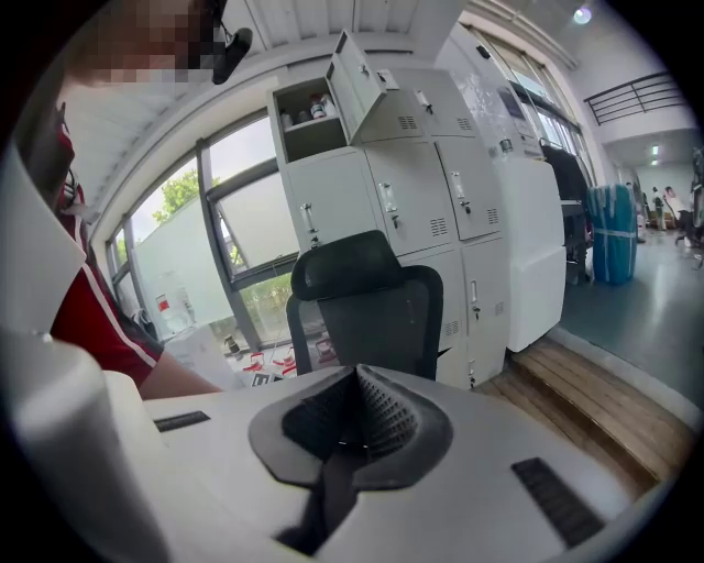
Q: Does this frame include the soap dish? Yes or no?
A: No.
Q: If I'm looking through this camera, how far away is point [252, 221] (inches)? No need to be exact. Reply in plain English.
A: Measured from the camera, point [252, 221] is 51 inches away.
